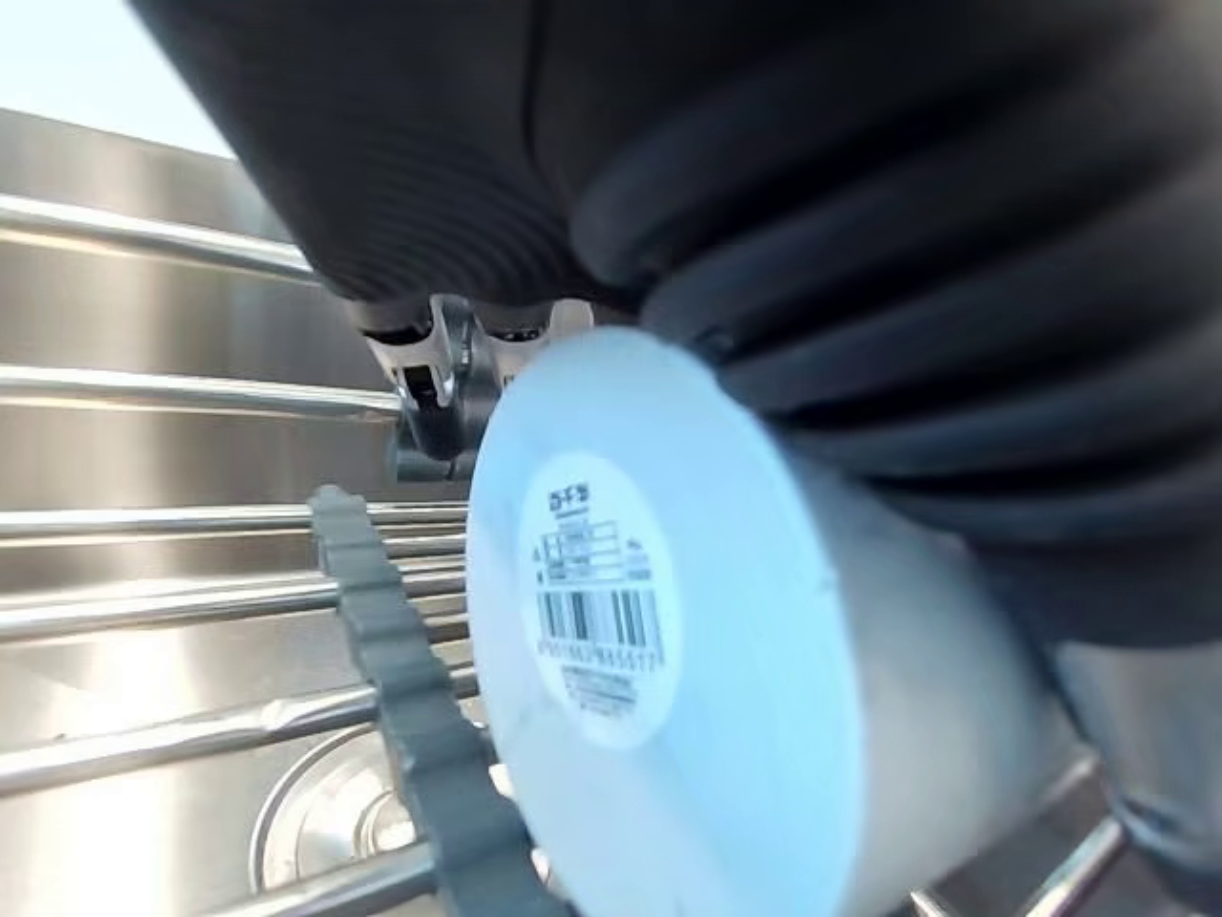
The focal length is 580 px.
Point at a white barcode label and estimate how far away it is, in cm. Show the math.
Pixel: (596, 554)
Endpoints: (588, 455), (612, 744)
Span in the image = sqrt((612 - 588)^2 + (744 - 455)^2) = 290 px
True span ≈ 4.0 cm
Distance = focal length * true span / span in the image = 580 * 4.0 / 290 = 8.0 cm
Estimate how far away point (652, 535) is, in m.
0.067
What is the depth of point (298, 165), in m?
0.070
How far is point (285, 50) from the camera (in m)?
0.055
